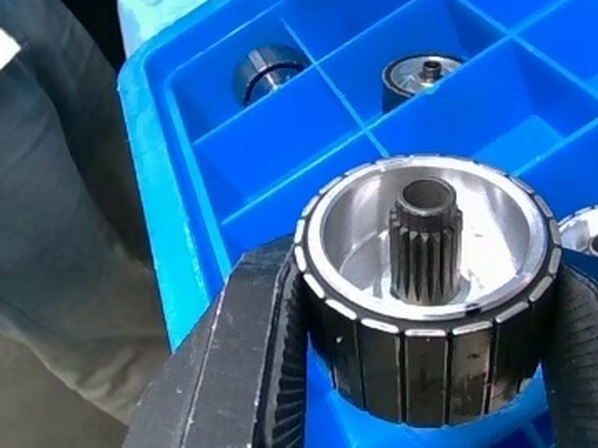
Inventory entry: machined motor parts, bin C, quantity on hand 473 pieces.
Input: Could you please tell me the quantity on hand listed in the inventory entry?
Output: 473 pieces
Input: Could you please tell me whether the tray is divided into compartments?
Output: Yes, it is.
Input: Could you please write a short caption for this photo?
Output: A gripper holds a round metal part with a toothed central shaft above a blue divided tray.
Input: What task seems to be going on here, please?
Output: The gripper seems to be picking up or placing a metal part at a compartmented tray.
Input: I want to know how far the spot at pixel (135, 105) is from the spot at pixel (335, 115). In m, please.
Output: around 0.073 m
